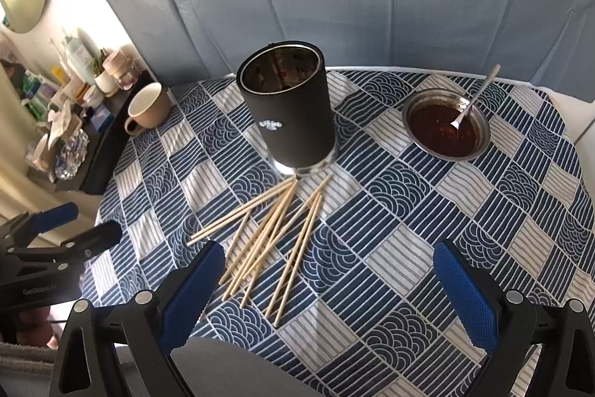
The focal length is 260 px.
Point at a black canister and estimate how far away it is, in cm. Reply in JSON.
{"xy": [287, 99], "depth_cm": 26.9}
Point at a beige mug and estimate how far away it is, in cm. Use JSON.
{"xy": [149, 109], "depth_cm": 44.2}
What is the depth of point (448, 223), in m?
0.326
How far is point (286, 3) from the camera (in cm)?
37.5
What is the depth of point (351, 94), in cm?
46.4
